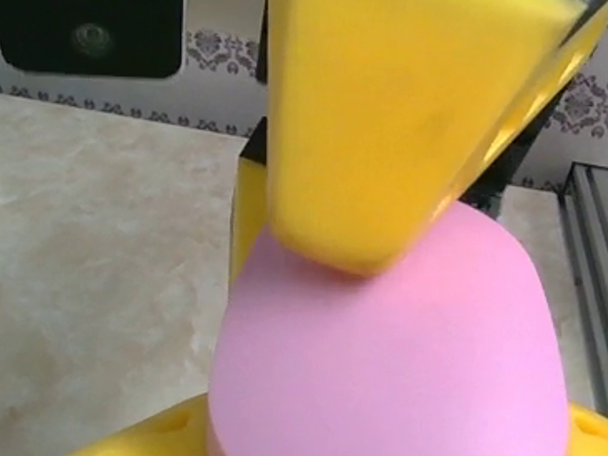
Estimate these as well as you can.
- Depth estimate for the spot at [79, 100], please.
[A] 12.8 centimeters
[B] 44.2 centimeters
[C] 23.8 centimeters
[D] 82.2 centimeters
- D
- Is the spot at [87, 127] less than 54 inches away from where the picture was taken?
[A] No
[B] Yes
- B
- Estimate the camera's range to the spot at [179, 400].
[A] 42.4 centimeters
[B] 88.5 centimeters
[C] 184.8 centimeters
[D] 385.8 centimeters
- A
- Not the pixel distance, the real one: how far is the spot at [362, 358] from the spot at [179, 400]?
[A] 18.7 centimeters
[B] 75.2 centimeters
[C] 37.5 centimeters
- C
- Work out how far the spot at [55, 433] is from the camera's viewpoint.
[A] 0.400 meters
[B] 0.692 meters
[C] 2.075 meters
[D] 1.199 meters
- A
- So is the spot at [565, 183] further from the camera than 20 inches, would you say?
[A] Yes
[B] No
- A
